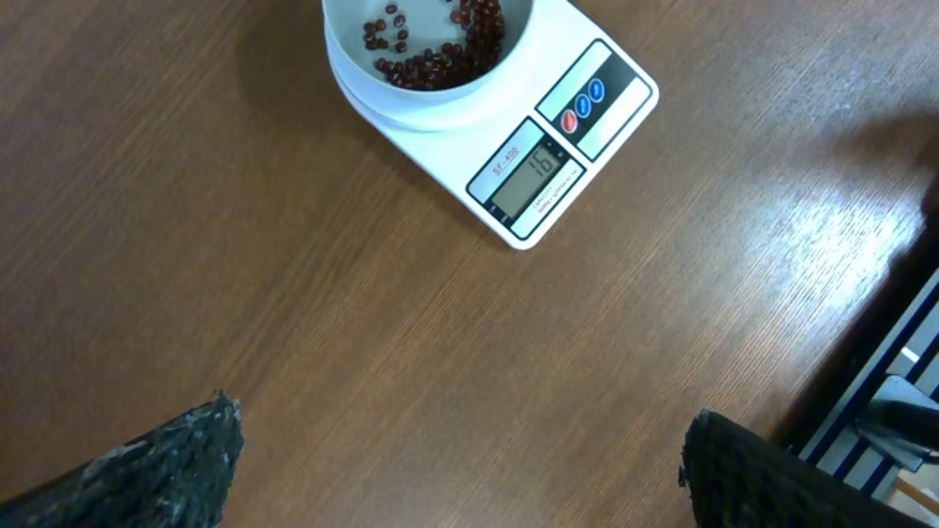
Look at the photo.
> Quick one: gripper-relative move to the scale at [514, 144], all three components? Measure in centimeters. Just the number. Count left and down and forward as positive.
[-3.0, -0.2, 25.9]
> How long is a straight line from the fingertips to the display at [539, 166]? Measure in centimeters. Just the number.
25.9
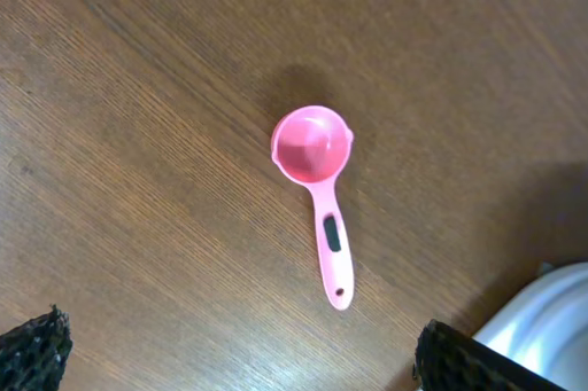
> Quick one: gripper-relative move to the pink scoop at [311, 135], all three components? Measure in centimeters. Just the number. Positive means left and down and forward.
[-3.9, -0.9, 15.9]
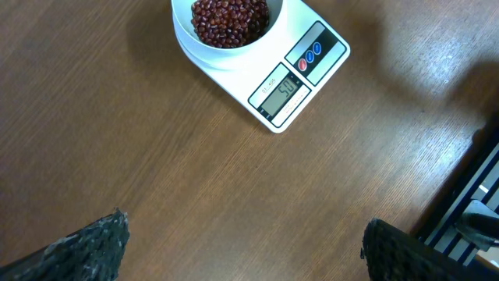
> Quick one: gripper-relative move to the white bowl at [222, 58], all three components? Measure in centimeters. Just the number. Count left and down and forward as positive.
[3.4, -2.6, 25.2]
